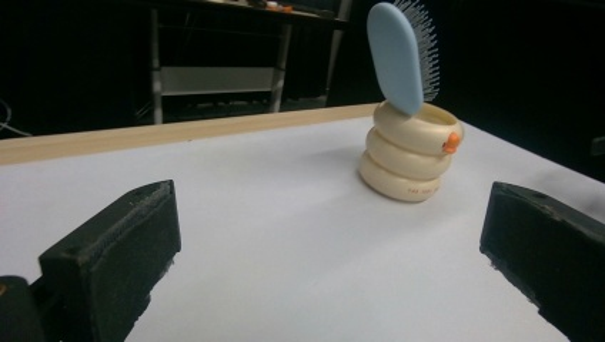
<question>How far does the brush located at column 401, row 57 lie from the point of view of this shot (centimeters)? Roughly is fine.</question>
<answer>approx. 28 cm</answer>
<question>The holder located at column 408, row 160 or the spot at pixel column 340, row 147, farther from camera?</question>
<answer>the spot at pixel column 340, row 147</answer>
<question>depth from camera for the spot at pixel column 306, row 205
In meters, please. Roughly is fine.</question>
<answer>approx. 0.32 m</answer>
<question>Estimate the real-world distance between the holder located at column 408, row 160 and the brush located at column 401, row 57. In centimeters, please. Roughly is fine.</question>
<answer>approx. 11 cm</answer>
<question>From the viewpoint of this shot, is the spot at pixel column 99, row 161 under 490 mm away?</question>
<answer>yep</answer>
